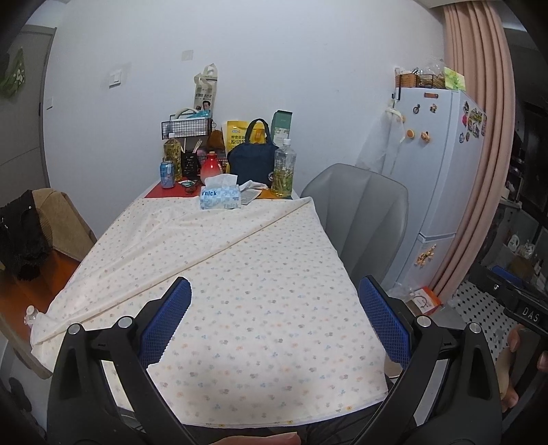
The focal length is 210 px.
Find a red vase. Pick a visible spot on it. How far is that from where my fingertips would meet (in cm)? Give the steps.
Where the fingertips would meet: pixel (273, 274), depth ~ 13.1 cm
Red vase: pixel (211, 167), depth ~ 84.8 cm
Ahead = object depth - fingertip depth = 84.8 - 13.1 = 71.7 cm
Right of the fingertips ~ -26.6 cm
Down from the fingertips ~ -25.3 cm
Straight-line distance = sqrt(ahead**2 + right**2 + down**2) = sqrt(71.7**2 + (-26.6)**2 + (-25.3)**2) = 80.6 cm
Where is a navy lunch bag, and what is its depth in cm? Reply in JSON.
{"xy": [252, 159], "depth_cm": 85.9}
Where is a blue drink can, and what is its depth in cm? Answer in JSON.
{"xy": [167, 174], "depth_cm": 81.1}
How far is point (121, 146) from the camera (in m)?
1.006
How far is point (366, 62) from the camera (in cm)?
97.8
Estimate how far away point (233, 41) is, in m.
0.849
